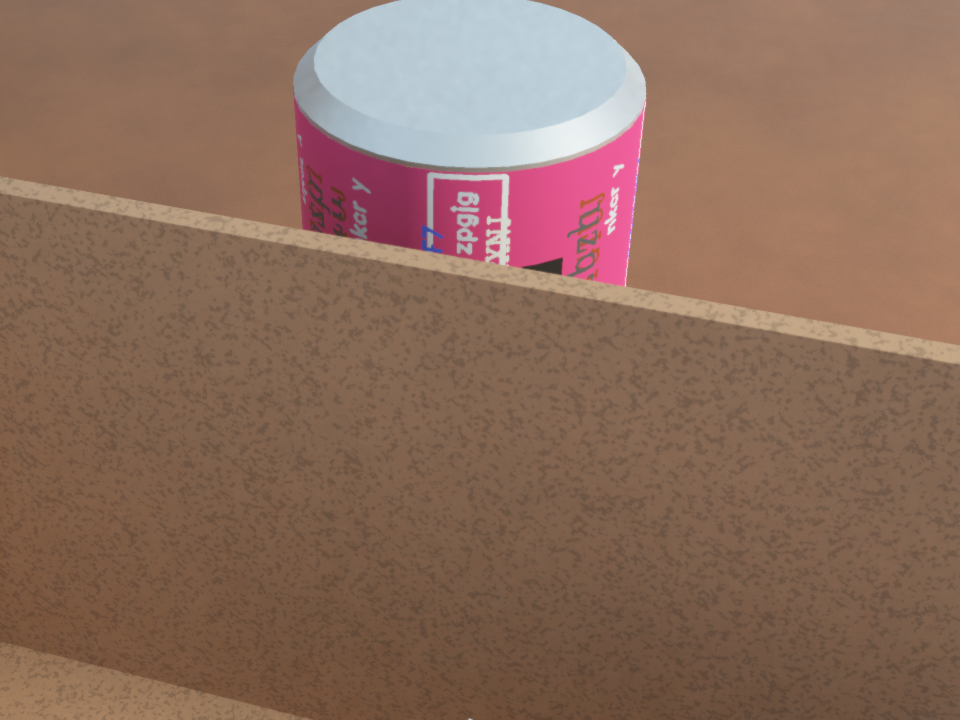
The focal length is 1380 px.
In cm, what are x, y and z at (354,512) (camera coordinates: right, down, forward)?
(-2.2, 2.7, 24.1)

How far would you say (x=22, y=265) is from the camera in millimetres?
227

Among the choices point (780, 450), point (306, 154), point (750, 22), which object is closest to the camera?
point (780, 450)

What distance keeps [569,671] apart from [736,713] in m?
0.031

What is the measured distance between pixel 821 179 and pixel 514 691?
0.859 feet

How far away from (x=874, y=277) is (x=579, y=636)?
21.4 centimetres

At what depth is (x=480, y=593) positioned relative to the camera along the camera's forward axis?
0.245 m

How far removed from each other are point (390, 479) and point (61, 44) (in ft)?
1.176

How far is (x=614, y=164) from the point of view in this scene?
0.246m

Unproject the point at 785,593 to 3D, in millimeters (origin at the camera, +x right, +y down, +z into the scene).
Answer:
(50, 38, 225)

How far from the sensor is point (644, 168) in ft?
1.529

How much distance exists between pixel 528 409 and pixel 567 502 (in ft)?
0.064

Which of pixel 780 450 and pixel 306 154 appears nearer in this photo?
pixel 780 450

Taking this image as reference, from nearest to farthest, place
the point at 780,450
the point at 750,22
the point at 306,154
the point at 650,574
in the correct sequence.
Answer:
1. the point at 780,450
2. the point at 650,574
3. the point at 306,154
4. the point at 750,22

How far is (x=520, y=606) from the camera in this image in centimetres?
24.4

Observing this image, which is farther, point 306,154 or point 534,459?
point 306,154

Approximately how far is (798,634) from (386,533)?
0.072m

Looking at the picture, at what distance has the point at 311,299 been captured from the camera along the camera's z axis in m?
0.215

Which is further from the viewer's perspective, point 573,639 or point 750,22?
point 750,22

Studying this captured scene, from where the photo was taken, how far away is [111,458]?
25.0 cm

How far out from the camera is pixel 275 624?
0.266m

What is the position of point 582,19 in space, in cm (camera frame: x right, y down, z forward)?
(2.0, -6.7, 27.0)

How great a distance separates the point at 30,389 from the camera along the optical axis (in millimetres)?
245
